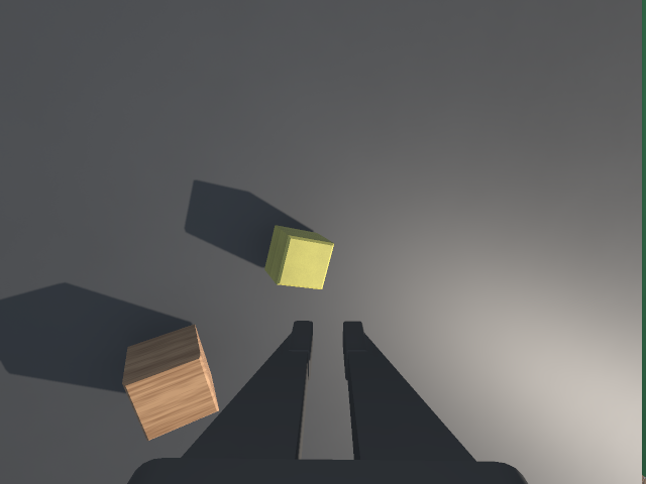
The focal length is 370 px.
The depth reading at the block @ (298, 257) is 22.5 cm.
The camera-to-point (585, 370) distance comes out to 45.6 cm.
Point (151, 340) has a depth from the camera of 23.1 cm.
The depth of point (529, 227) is 34.8 cm.
